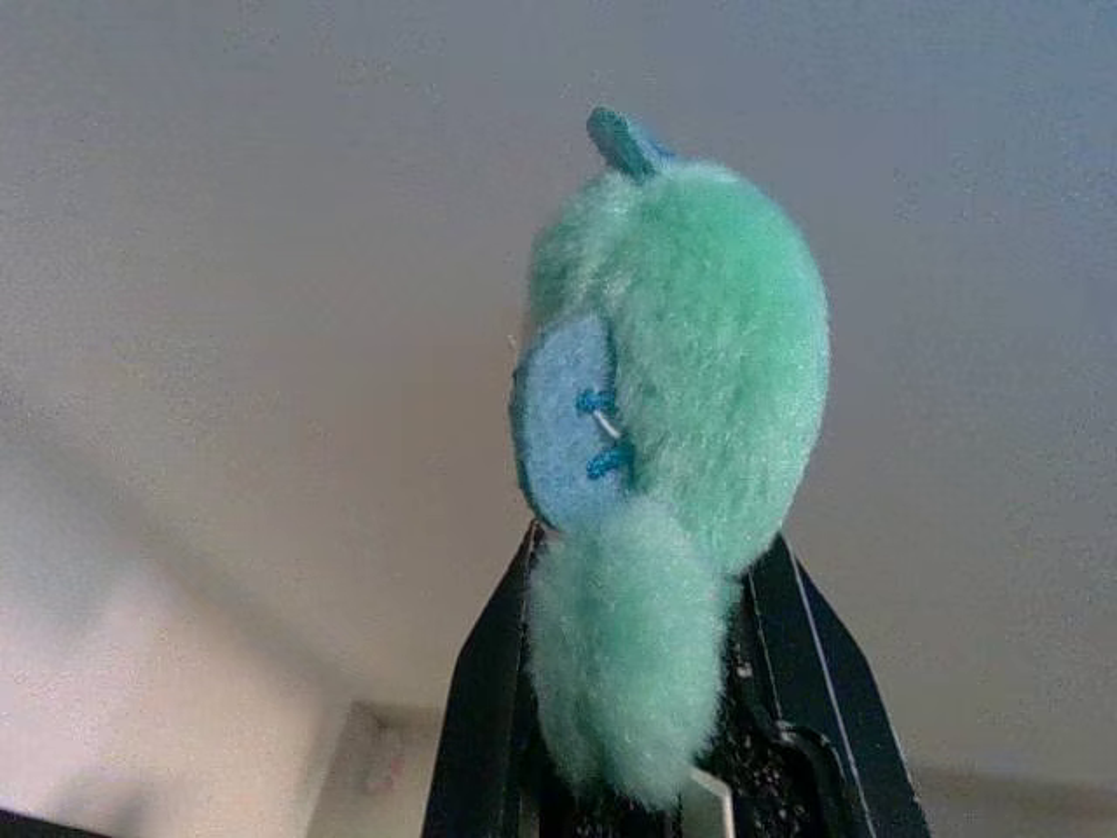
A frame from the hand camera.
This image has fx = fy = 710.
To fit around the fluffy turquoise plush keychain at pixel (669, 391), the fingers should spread 1.1 inches.
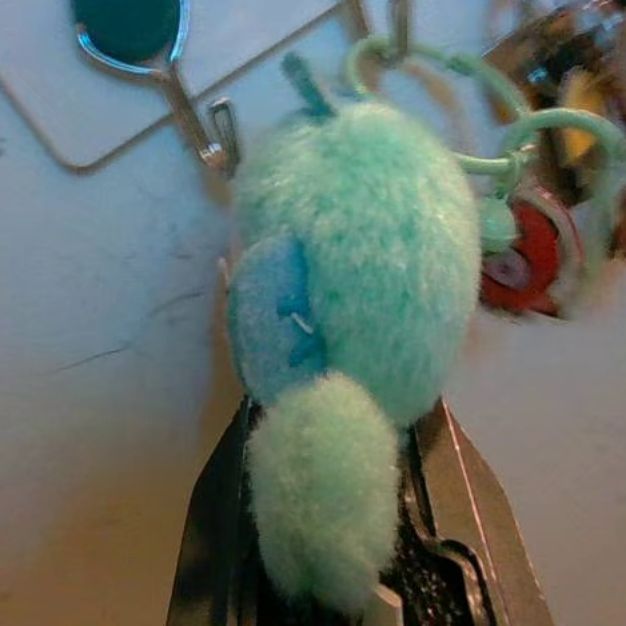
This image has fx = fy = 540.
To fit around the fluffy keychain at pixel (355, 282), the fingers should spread 1.2 inches.
